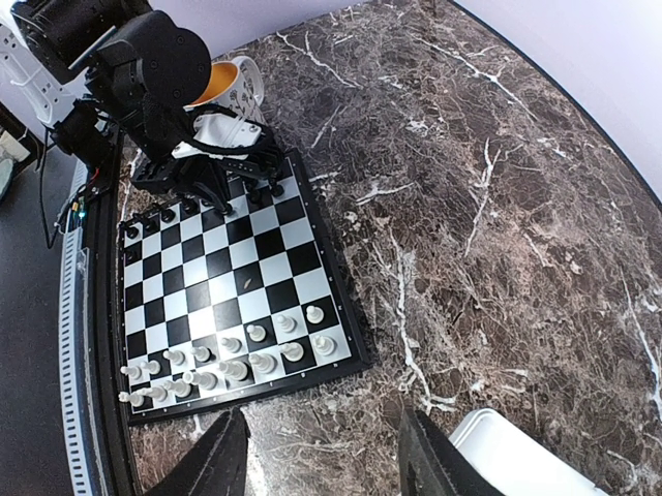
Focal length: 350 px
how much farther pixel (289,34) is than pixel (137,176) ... 30.5 centimeters
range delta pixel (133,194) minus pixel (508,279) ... 18.2 centimeters
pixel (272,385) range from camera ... 31.5 centimeters
